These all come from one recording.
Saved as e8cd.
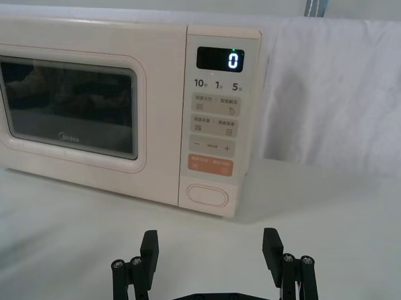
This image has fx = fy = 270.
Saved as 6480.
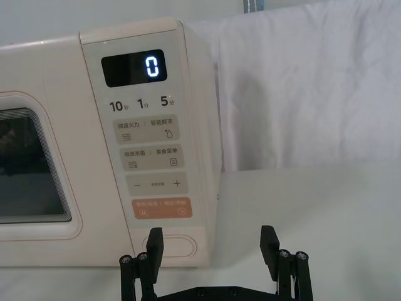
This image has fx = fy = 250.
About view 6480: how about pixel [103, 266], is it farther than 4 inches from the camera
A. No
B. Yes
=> B. Yes
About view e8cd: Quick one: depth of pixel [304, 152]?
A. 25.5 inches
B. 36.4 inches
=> A. 25.5 inches
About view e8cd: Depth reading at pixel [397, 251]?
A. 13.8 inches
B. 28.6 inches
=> A. 13.8 inches
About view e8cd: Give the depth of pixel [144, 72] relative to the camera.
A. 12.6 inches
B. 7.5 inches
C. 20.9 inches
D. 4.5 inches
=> A. 12.6 inches
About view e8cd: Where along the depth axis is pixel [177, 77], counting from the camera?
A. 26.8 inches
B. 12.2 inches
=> B. 12.2 inches
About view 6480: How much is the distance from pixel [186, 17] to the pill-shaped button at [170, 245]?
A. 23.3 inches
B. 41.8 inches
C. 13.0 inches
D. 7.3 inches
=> A. 23.3 inches
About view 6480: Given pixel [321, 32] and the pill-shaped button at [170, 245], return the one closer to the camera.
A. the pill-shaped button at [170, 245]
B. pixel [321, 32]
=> A. the pill-shaped button at [170, 245]
